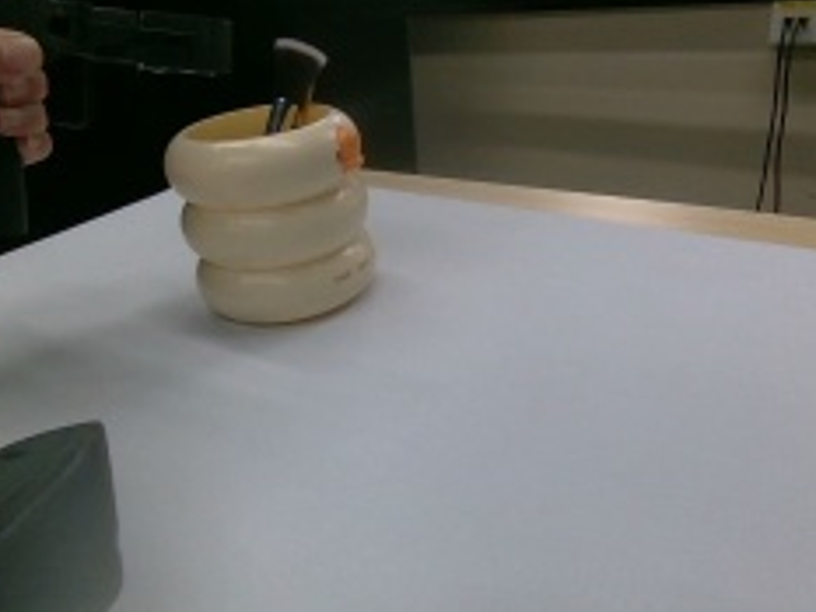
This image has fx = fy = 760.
Does the cream ribbed holder at (x=271, y=187) lie within pixel columns 0 to width / 2?
A) no
B) yes
B
Suppose a fan blew on the cream ribbed holder at (x=271, y=187) from the side that faces away from the centre of the picture. Which way would it get pushed, left or right?
A) left
B) right
B
